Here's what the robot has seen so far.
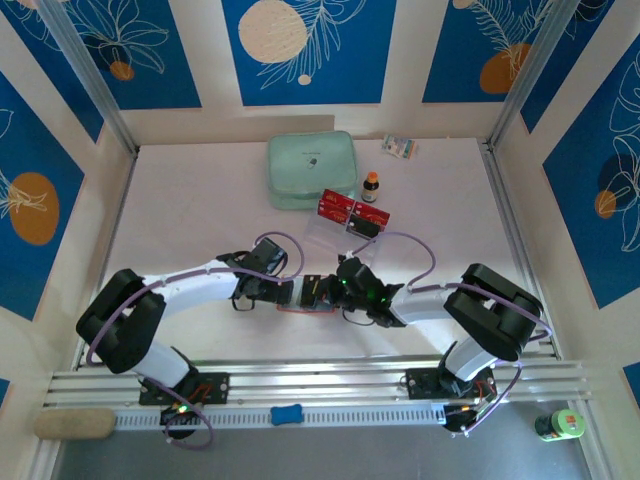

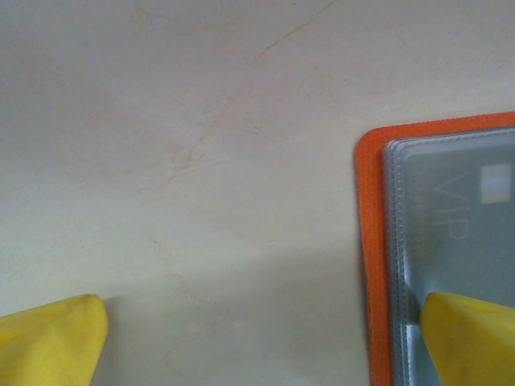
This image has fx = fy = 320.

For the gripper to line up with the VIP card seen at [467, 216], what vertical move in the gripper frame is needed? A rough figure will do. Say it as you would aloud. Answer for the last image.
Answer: twenty-six millimetres up
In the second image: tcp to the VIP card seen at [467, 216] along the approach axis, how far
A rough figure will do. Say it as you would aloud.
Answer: ten millimetres
